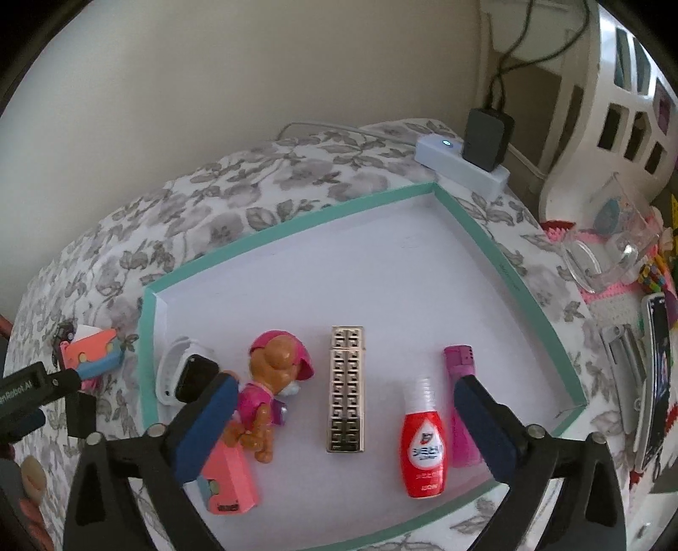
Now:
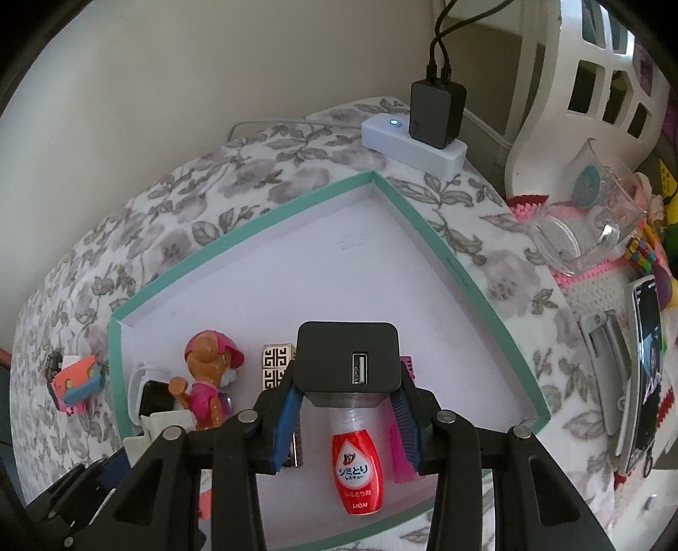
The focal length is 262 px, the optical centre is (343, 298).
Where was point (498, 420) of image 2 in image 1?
[540, 411]
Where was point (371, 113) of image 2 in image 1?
[420, 132]
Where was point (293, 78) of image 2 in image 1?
[347, 89]
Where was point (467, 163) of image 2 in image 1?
[506, 187]
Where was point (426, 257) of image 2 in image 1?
[479, 263]
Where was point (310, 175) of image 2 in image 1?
[368, 180]
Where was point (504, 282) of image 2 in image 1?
[541, 292]
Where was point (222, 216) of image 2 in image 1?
[280, 206]
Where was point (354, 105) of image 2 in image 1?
[403, 123]
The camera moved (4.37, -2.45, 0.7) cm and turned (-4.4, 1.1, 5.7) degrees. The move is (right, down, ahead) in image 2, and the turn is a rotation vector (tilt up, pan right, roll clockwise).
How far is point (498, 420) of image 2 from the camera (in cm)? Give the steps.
Same point in image 1: (540, 411)
Lens distortion: too large to triangulate
Estimated depth ≈ 13.7 cm
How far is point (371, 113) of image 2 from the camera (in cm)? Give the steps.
Same point in image 1: (420, 132)
Lens distortion: too large to triangulate
Estimated depth ≈ 30.5 cm
